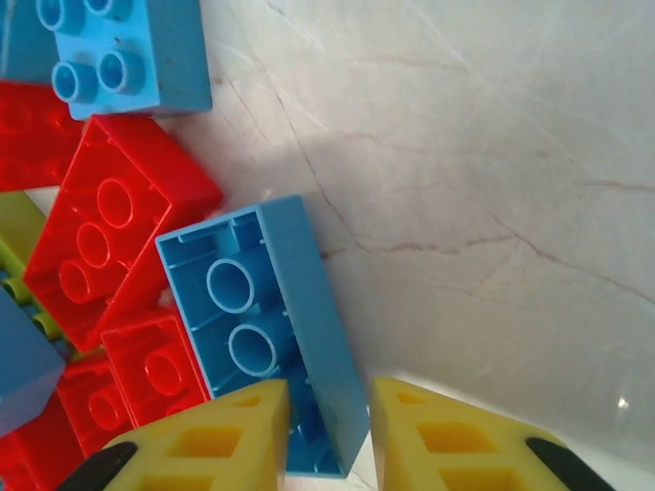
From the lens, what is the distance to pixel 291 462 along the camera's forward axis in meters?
0.093

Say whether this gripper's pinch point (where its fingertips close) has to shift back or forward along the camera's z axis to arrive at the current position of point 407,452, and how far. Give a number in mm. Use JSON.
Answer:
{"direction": "back", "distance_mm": 33}

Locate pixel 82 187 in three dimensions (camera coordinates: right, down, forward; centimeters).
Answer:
(-6.5, -1.6, 10.8)

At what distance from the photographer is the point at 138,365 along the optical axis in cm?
11.2

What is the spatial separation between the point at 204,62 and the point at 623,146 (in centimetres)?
9.7

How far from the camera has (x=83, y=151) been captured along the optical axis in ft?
0.329

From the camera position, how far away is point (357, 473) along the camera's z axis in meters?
0.117

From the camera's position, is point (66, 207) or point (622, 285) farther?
point (66, 207)

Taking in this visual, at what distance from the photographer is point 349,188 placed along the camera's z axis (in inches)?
3.86

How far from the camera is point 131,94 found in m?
0.096

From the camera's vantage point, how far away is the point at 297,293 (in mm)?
87

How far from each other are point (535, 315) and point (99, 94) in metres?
0.116

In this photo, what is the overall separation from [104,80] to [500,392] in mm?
119

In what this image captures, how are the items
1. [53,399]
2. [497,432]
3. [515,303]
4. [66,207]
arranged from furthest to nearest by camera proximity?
1. [53,399]
2. [66,207]
3. [515,303]
4. [497,432]

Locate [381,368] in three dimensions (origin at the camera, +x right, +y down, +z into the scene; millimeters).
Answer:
(15, 32, 106)

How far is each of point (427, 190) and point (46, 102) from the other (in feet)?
0.357

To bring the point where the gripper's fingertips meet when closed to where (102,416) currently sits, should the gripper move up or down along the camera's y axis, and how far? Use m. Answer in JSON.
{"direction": "down", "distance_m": 0.018}

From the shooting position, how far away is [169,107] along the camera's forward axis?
0.099 m

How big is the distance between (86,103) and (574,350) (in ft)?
0.425

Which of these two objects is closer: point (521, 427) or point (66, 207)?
point (521, 427)

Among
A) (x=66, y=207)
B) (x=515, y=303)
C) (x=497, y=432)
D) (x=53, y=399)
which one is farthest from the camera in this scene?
(x=53, y=399)

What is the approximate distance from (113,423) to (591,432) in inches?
5.15

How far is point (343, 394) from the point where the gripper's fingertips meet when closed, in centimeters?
0.5

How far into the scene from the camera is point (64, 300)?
0.406ft

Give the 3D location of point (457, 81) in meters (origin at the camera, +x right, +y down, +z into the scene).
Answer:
(0.028, -0.034, 0.083)

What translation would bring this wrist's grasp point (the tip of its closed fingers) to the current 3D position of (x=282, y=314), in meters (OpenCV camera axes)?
(-0.011, -0.019, 0.001)

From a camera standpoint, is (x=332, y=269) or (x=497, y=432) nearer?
(x=497, y=432)
